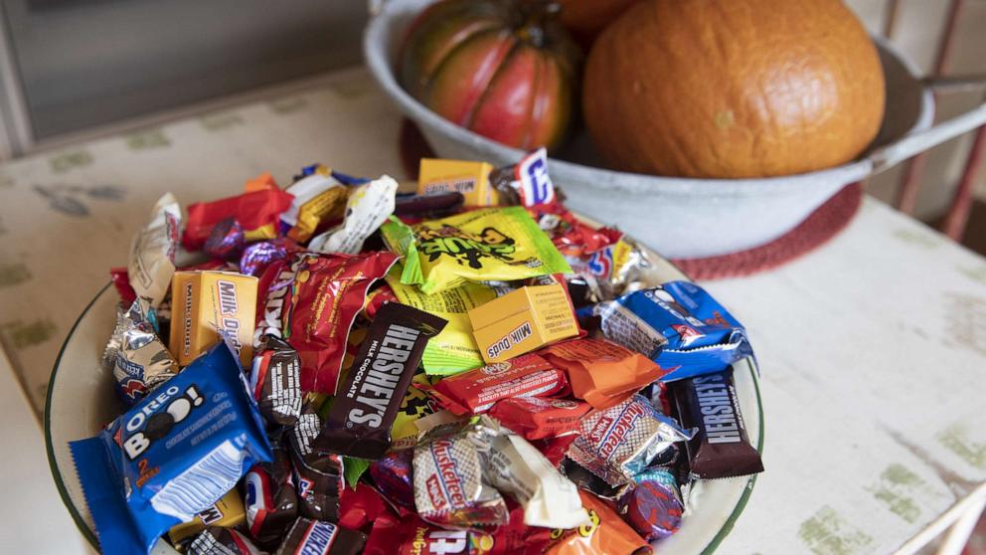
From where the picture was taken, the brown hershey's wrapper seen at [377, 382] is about 53.3 cm away.
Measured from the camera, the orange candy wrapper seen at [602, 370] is 54.8 cm away.
